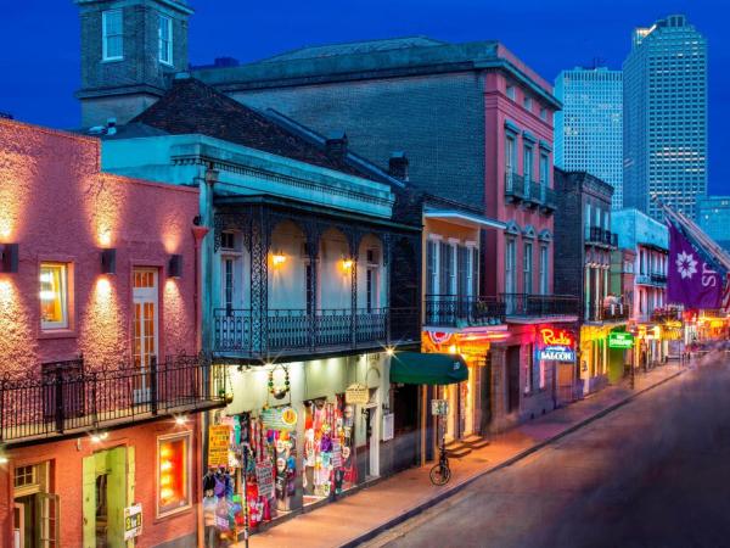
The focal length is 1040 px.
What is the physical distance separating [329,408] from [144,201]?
7.88m

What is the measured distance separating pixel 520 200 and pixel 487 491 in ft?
50.5

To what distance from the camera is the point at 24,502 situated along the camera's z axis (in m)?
14.6

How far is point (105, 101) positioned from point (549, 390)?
67.5 ft

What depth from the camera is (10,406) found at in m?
13.8

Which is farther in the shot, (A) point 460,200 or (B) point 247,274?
(A) point 460,200

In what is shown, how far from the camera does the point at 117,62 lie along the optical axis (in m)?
34.6

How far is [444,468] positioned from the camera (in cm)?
2456

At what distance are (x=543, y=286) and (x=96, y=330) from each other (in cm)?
2787

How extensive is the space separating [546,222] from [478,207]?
7.93 metres

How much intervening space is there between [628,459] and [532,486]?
5.05 metres

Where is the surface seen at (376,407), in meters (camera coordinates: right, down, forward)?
(0.28, 3.27, 25.41)

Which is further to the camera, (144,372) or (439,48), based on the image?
(439,48)

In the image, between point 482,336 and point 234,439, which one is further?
point 482,336

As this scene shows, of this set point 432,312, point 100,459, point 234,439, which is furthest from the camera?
point 432,312

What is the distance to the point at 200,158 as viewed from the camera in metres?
18.5

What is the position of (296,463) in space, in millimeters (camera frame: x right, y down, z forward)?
(-1423, 3916, 21422)

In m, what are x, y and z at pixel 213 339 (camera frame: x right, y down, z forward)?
(-2.75, 1.18, 18.80)

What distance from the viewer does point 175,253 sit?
17.8 meters

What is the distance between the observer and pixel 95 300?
15.9 metres

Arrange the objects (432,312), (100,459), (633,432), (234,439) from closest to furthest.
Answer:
1. (100,459)
2. (234,439)
3. (432,312)
4. (633,432)

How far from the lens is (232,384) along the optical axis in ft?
62.6

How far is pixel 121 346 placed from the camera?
54.0ft
